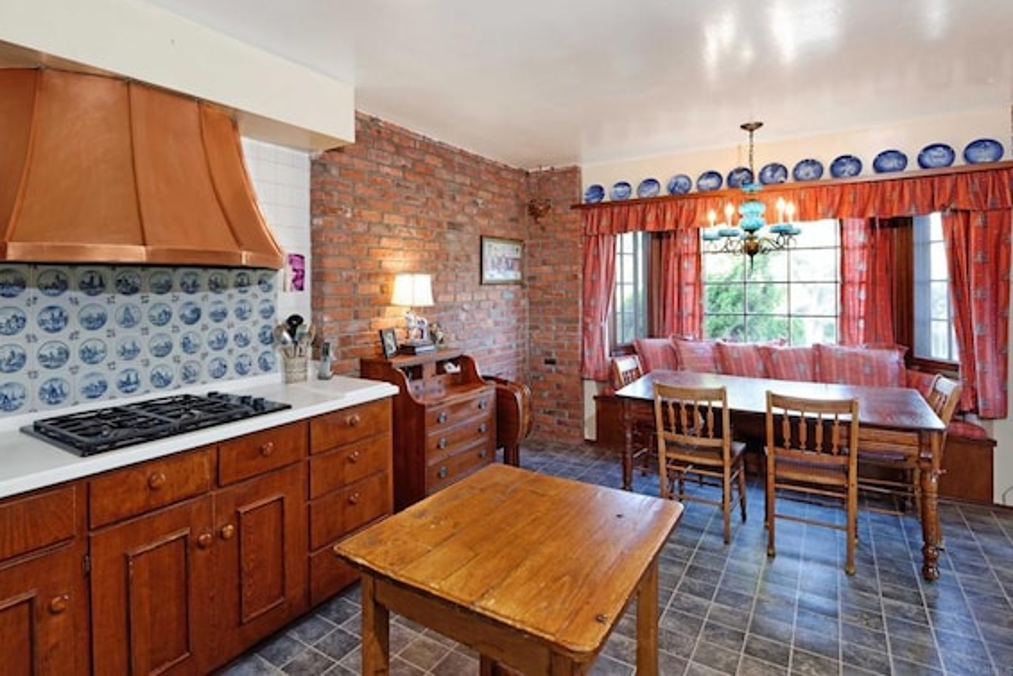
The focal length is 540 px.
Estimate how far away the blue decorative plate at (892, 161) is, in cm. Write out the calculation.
Endpoints: (872, 162), (908, 160)
Actual span ≈ 24.3 cm
Apparent span = sqrt((908 - 872)^2 + (162 - 160)^2) = 36 px
Depth = focal length * actual span / apparent span = 540 * 24.3 / 36 = 364.5 cm
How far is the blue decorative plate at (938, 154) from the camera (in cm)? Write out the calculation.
Endpoints: (917, 156), (955, 156)
Actual span ≈ 24.8 cm
Apparent span = 955 - 917 = 38 px
Depth = focal length * actual span / apparent span = 540 * 24.8 / 38 = 352.4 cm
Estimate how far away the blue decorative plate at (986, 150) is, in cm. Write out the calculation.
Endpoints: (962, 153), (1004, 149)
Actual span ≈ 26.2 cm
Apparent span = sqrt((1004 - 962)^2 + (153 - 149)^2) = 42 px
Depth = focal length * actual span / apparent span = 540 * 26.2 / 42 = 336.9 cm
